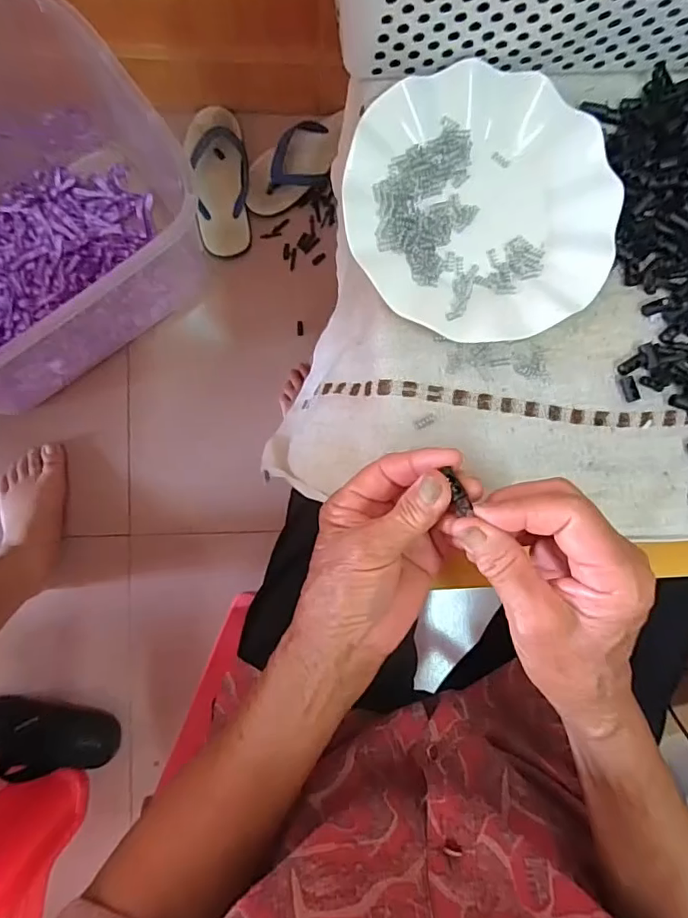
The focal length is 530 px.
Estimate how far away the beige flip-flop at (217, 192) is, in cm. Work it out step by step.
Edges: (208, 106), (236, 257)
Real size ≈ 24.7 cm
Size in the image = √((236 − 208)² + (257 − 106)²) = 154 px
Depth = focal length × real size ÷ size in the image = 530 × 24.7 ÷ 154 = 85.0 cm
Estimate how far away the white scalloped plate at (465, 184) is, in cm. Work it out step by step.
Edges: (474, 58), (474, 344)
Real size ≈ 19.5 cm
Size in the image = 344 − 58 = 286 px
Depth = focal length × real size ÷ size in the image = 530 × 19.5 ÷ 286 = 36.1 cm
